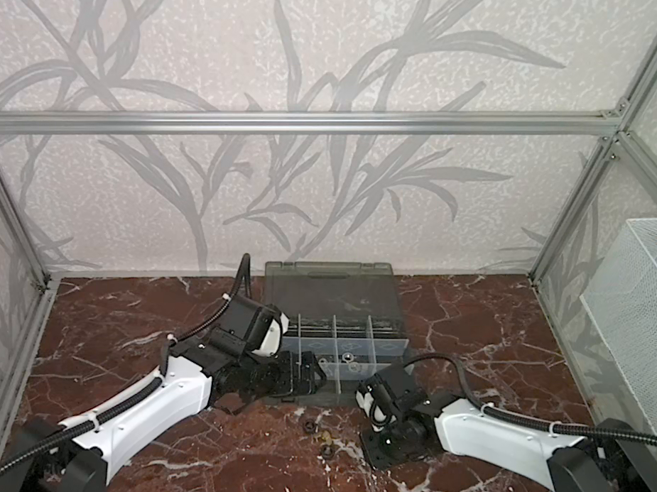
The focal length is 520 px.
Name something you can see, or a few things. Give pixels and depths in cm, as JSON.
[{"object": "aluminium frame post", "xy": [571, 211], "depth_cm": 111.4}, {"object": "aluminium back crossbar", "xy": [312, 123], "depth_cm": 99.0}]
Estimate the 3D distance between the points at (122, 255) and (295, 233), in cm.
41.2
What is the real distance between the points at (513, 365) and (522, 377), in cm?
3.1
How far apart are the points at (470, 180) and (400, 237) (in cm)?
19.3
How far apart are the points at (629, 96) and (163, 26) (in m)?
0.824
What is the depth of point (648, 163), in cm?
90.6
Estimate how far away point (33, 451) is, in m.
0.450
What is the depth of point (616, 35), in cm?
87.5
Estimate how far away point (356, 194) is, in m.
1.126
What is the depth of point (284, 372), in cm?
77.9
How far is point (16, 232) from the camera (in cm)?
113.2
